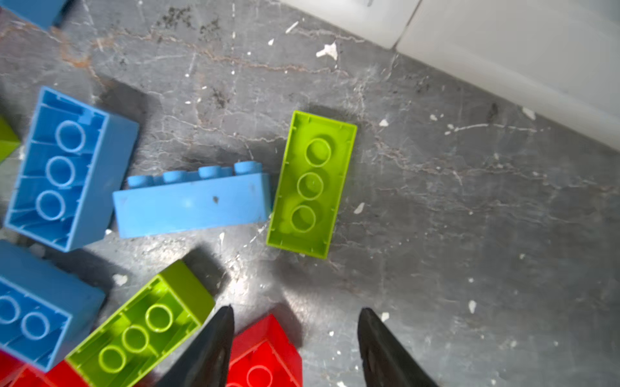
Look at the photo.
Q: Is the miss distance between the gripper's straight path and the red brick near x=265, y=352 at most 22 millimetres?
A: No.
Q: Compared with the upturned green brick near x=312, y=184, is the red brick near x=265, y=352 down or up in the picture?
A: Down.
